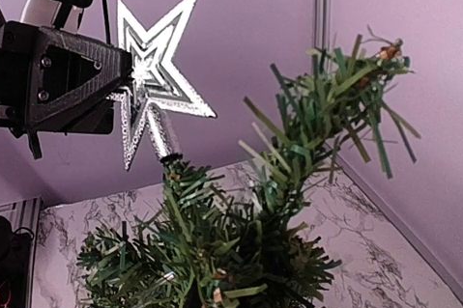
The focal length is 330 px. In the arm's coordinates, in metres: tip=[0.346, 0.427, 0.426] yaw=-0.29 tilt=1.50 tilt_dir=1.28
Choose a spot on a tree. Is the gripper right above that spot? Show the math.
Tree: at (230, 260)
Going straight down, the gripper lands at: (215, 286)
Error right in the picture ≈ 0.005 m
Error up in the picture ≈ -0.002 m
Picture right, in the arm's axes = (cos(yaw), sin(yaw)) = (cos(-0.29), sin(-0.29)) = (0.958, -0.286)
Picture up, in the arm's axes = (-sin(yaw), cos(yaw)) = (0.286, 0.958)
Move = error right × picture right + error up × picture up = 0.005 × (0.958, -0.286) + (-0.002) × (0.286, 0.958) = (0.004, -0.003) m
Goal = tip + move = (0.346, 0.427) + (0.004, -0.003) = (0.350, 0.424) m
Distance to move = √(0.004² + (-0.003)²) = 0.005 m
Lined up (within 0.02 m)? 0.005 < 0.02, so yes
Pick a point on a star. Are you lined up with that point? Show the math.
Star: at (155, 74)
Going straight down, the gripper lands at: (215, 286)
Error right in the picture ≈ -0.024 m
Error up in the picture ≈ 0.087 m
Picture right, in the arm's axes = (cos(yaw), sin(yaw)) = (cos(-0.29), sin(-0.29)) = (0.958, -0.286)
Picture up, in the arm's axes = (-sin(yaw), cos(yaw)) = (0.286, 0.958)
Move = error right × picture right + error up × picture up = -0.024 × (0.958, -0.286) + 0.087 × (0.286, 0.958) = (0.002, 0.090) m
Goal = tip + move = (0.346, 0.427) + (0.002, 0.090) = (0.348, 0.517) m
Distance to move = √(0.002² + 0.090²) = 0.090 m
Lined up (within 0.02 m)? 0.090 ≥ 0.02, so no
